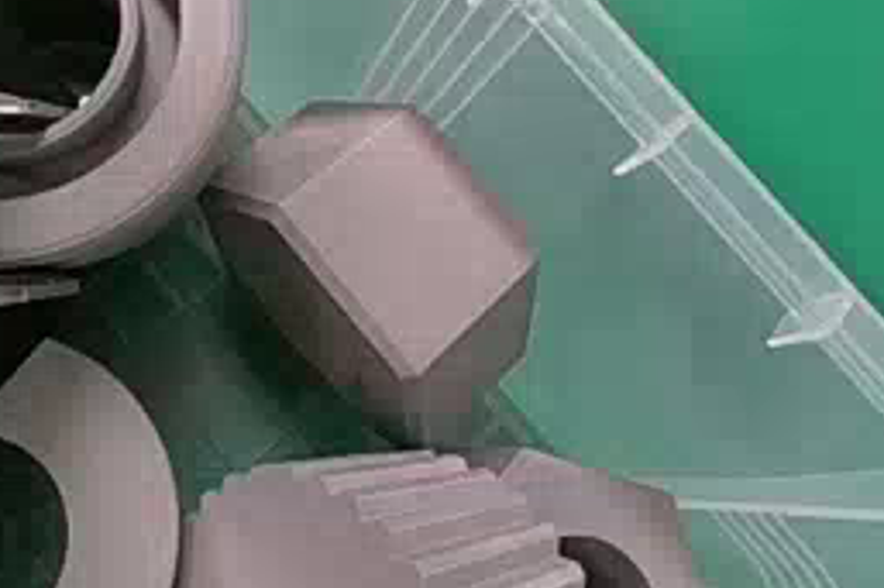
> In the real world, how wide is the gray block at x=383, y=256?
0.089m
